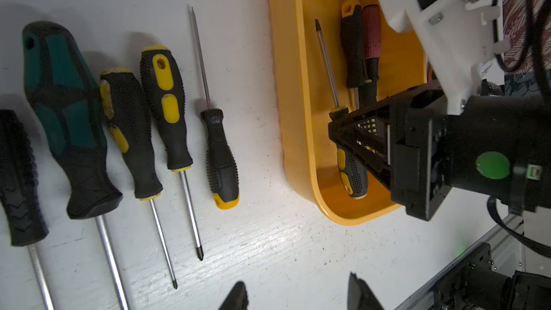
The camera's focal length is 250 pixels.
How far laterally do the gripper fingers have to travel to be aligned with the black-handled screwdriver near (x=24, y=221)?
Left 15.6 cm.
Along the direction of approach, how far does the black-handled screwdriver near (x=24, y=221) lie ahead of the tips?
4.7 cm.
